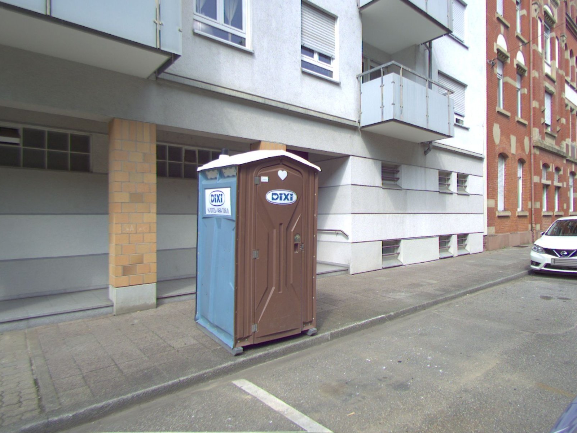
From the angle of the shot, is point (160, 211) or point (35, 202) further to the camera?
point (160, 211)

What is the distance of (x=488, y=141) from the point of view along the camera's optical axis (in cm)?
1338

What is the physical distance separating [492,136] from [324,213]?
8751 mm

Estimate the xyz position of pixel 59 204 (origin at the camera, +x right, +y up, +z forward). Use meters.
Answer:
(-3.77, 0.20, 6.10)

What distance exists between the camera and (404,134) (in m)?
9.60

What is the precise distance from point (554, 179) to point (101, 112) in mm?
21047

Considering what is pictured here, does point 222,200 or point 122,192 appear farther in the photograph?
point 122,192

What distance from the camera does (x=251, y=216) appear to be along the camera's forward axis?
3.97 m

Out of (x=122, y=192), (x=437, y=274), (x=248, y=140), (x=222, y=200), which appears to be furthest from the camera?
(x=437, y=274)

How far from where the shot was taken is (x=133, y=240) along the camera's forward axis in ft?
18.3

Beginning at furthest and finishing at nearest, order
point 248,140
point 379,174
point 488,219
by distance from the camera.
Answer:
point 488,219 > point 379,174 > point 248,140

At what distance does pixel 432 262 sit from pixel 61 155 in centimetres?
939

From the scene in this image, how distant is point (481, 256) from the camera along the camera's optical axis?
11637 millimetres

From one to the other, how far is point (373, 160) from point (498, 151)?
318 inches

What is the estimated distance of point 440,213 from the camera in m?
11.3

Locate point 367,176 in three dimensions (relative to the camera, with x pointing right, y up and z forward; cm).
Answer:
(202, 97, 897)

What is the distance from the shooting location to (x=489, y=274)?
27.8 feet

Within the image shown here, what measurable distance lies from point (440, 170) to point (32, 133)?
1070 cm

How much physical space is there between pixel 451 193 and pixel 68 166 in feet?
35.0

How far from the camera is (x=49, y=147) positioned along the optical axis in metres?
6.07

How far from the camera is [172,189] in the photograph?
723cm

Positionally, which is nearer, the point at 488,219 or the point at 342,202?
the point at 342,202

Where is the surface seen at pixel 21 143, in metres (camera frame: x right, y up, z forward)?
(-4.18, 1.10, 5.83)
